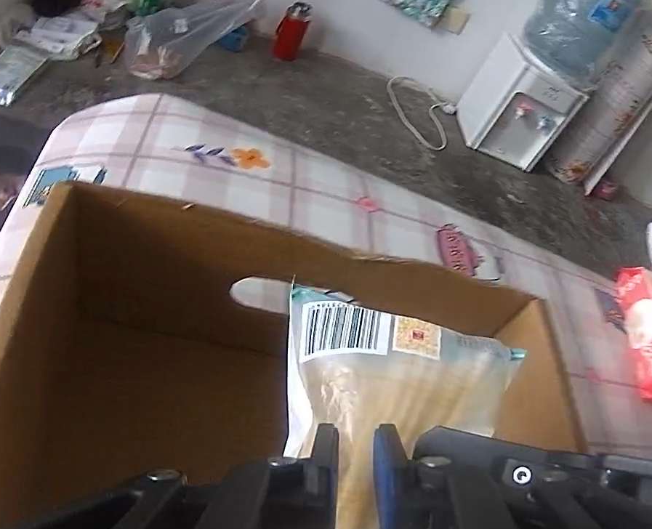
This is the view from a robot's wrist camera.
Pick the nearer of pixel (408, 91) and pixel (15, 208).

pixel (15, 208)

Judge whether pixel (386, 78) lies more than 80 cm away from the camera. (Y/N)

Y.

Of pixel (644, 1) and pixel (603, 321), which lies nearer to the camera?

pixel (603, 321)

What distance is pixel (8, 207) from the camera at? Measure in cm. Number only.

42.2

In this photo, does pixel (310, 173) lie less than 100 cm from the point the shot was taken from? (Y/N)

Y.

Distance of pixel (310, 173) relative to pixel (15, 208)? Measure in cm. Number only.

28.3

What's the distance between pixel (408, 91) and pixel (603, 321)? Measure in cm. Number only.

138.5

